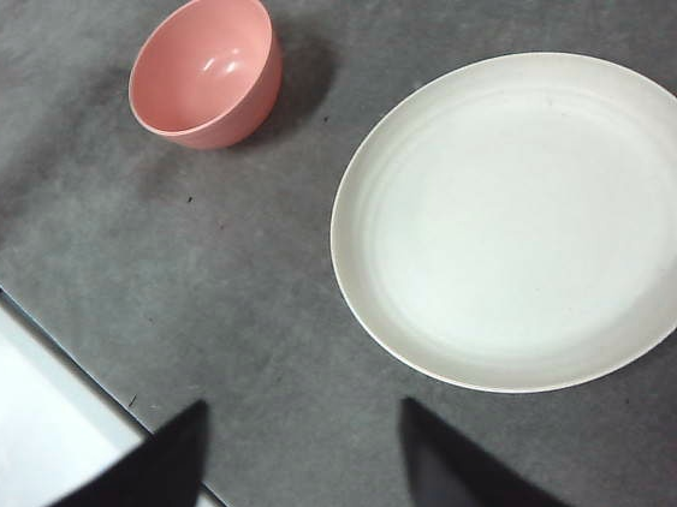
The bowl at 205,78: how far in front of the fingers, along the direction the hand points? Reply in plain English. Around 15.0 inches to go.
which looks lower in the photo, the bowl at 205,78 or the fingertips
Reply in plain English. The fingertips are lower in the photo.
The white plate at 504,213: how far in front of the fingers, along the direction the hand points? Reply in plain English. Around 8.4 inches to go.
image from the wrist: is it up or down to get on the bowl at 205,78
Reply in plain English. Go up.
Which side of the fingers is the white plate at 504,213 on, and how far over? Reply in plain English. 4.7 inches to the right, roughly.
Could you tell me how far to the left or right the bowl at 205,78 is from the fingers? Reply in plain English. About 3.2 inches to the left.
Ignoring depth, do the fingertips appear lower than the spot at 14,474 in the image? No.
